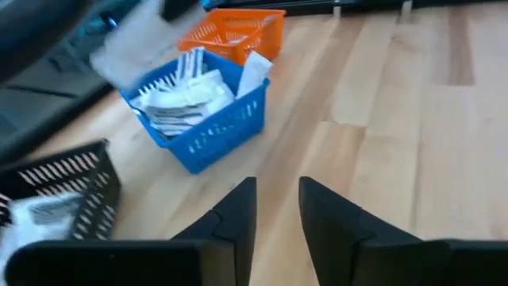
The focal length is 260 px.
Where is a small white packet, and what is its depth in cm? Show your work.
Pixel: (256, 67)
Edges: (242, 72), (262, 83)
Size in pixels = √((262 - 242)² + (83 - 72)²) = 23 px
Physical size ≈ 2.3 cm
Depth = focal length × physical size / size in pixels = 260 × 2.3 / 23 = 26.0 cm
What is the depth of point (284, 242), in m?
0.189
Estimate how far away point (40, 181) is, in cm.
24.6
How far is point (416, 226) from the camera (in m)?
0.176
